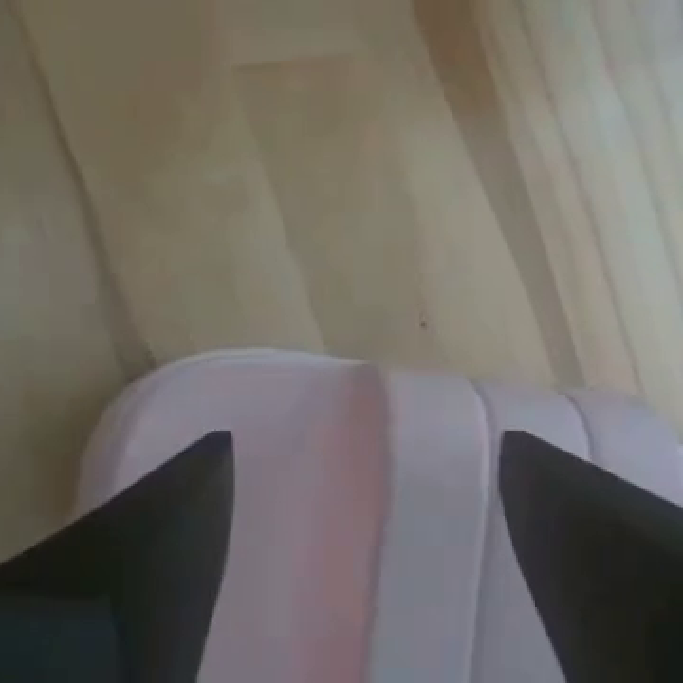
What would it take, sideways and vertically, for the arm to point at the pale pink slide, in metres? 0.002 right, then 0.019 down
